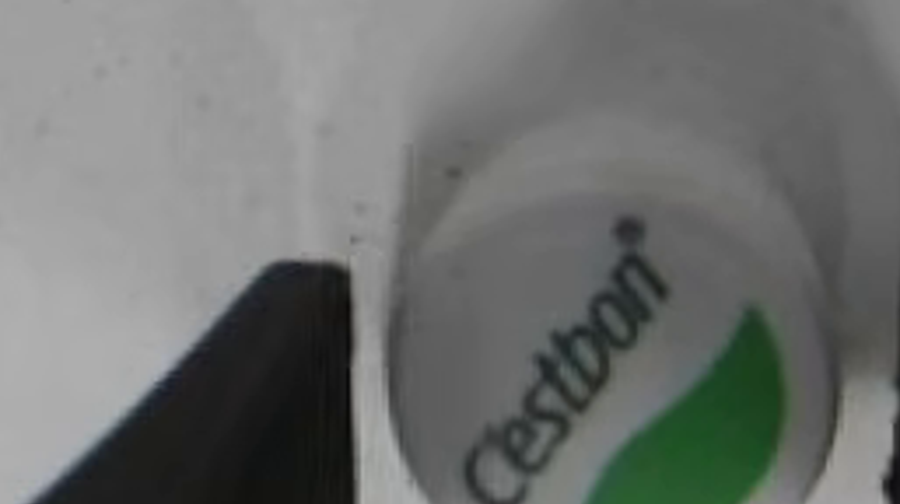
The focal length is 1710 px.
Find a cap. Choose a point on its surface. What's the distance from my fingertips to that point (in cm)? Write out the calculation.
Where the fingertips would meet: pixel (629, 383), depth ≈ 12.1 cm
Cap: pixel (614, 383), depth ≈ 11.1 cm
Ahead = object depth - fingertip depth = 11.1 - 12.1 = -1.0 cm
Right of the fingertips ≈ -0.1 cm
Down from the fingertips ≈ -0.2 cm
Distance = √(ahead² + right² + down²) = √((-1.0)² + (-0.1)² + (-0.2)²) = 1.0 cm
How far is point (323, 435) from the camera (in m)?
0.108
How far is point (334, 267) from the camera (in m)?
0.116
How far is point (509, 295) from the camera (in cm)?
11.1
